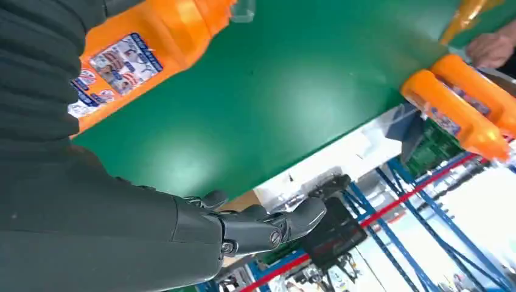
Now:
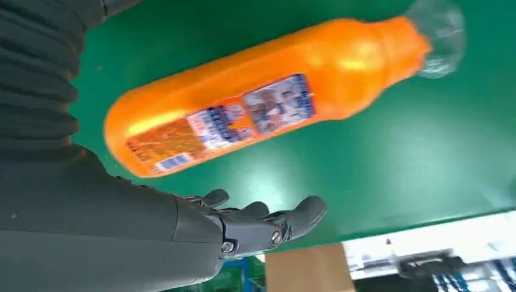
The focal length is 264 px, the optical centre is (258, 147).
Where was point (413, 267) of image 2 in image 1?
[318, 195]
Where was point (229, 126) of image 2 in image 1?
[87, 91]
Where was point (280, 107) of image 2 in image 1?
[128, 66]
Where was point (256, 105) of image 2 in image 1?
[105, 67]
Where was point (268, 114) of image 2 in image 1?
[120, 73]
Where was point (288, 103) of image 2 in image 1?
[134, 60]
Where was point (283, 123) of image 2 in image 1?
[138, 79]
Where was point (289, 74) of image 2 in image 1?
[126, 34]
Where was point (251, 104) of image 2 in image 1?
[100, 66]
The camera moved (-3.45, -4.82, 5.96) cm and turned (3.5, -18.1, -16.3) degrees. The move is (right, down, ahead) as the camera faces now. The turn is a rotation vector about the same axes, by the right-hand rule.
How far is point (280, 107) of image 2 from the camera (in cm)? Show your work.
Same point in image 1: (128, 66)
Lens distortion: small
With the camera's turn undone = (128, 66) rotated by (-3.5, 18.1, 16.3) degrees = (243, 70)
Shift in x = 243 − 280 = -37 px
Pixels from centre = 243 − 258 = -15 px
Depth = (focal length × move right − pixels from centre × move ahead) ÷ shift = (264 × (-3.45) − (-15) × 5.96) ÷ (-37) = (-910.8 − (-89.4)) ÷ (-37) = -821.4 ÷ (-37) = 22.2 cm
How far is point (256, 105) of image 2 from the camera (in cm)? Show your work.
Same point in image 1: (105, 67)
Lens distortion: small
With the camera's turn undone = (105, 67) rotated by (-3.5, 18.1, 16.3) degrees = (225, 68)
Shift in y = 68 − 105 = -37 px
Pixels from centre = 68 − 147 = -79 px
Depth = (focal length × move down − pixels from centre × move ahead) ÷ shift = (264 × (-4.82) − (-79) × 5.96) ÷ (-37) = (-1272.48 − (-470.84)) ÷ (-37) = -801.64 ÷ (-37) = 21.7 cm
